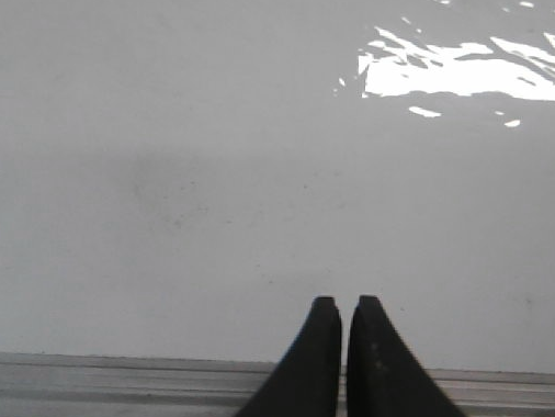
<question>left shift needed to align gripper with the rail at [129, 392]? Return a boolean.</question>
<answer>True</answer>
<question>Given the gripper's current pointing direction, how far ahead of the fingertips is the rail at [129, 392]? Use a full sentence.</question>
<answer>Only counting the approach direction, the rail at [129, 392] is forward of the fingertip plane by 2.0 cm.</answer>
